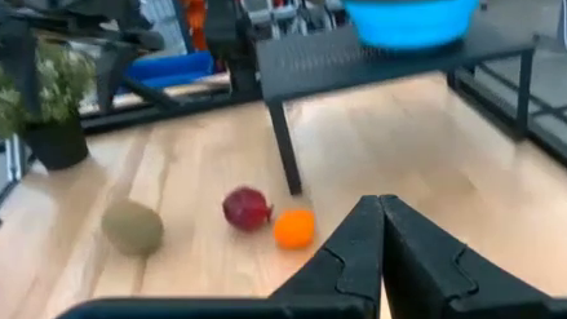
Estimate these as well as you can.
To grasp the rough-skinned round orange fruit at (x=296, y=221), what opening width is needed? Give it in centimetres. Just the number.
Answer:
4.2
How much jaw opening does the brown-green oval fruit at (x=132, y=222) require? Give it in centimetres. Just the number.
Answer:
6.7
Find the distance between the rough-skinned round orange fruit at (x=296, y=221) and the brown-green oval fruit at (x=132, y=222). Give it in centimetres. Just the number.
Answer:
17.6
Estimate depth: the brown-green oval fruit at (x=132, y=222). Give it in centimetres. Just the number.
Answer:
44.2
